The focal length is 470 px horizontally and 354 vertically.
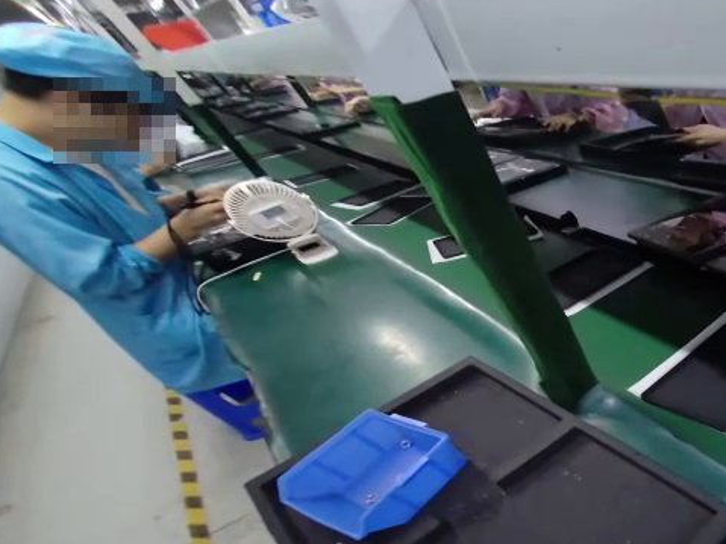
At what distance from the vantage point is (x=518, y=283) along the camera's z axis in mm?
418

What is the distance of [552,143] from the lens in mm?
1780

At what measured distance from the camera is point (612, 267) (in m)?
0.78

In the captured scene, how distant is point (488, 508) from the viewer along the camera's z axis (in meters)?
0.43

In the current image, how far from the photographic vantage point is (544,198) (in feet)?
4.37

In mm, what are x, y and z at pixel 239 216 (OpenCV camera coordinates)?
(-217, -137, 1325)

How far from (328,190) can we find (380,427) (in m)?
1.47

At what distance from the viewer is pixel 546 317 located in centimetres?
43.9

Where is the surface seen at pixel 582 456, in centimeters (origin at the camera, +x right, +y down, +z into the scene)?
(18.0, 23.5, 42.3)

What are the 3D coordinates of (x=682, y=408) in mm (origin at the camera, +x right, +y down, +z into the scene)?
(302, 181, 425)

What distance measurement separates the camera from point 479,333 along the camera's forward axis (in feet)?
2.47

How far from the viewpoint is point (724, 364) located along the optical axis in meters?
0.45

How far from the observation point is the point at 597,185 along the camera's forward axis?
125.0 centimetres

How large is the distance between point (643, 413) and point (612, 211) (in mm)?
803

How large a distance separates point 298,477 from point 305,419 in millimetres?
200
